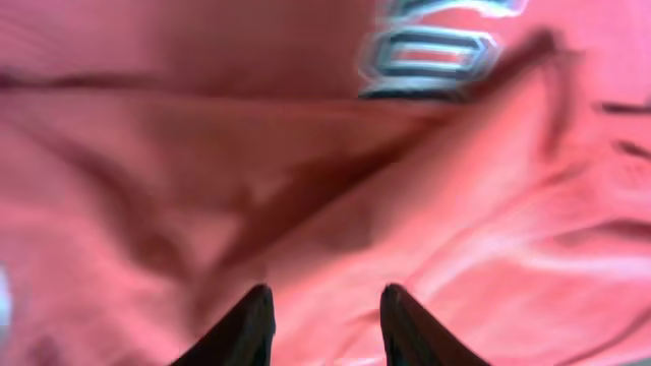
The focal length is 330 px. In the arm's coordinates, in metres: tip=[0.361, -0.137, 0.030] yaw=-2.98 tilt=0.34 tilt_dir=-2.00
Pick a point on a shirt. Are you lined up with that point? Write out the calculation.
Shirt: pixel (336, 193)
Where the gripper would land: (309, 254)
Error right in the picture ≈ 0.011 m
Error up in the picture ≈ 0.024 m
Picture right, in the arm's axes = (cos(yaw), sin(yaw)) = (cos(-2.98), sin(-2.98)) = (-0.987, -0.161)
Picture up, in the arm's axes = (-sin(yaw), cos(yaw)) = (0.161, -0.987)
Move = error right * picture right + error up * picture up = 0.011 * (-0.987, -0.161) + 0.024 * (0.161, -0.987) = (-0.007, -0.025) m
Goal = tip + move = (0.361, -0.137) + (-0.007, -0.025) = (0.354, -0.162) m
Distance to move = sqrt((-0.007)^2 + (-0.025)^2) = 0.026 m
Lined up (within 0.02 m)? 0.026 >= 0.02, so no
